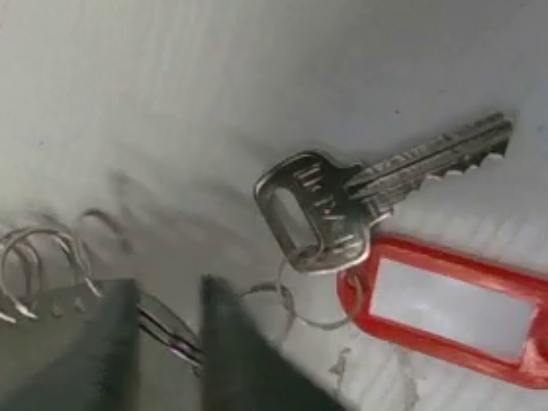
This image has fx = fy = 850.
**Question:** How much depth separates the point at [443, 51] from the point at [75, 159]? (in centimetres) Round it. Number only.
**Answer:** 4

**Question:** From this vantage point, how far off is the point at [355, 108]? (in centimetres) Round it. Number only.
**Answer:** 16

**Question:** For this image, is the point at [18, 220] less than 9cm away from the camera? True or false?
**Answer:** False.

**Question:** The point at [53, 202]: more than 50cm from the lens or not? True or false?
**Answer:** False.

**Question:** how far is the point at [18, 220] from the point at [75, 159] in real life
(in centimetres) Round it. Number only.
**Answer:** 3

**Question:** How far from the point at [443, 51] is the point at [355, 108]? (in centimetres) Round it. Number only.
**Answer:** 2

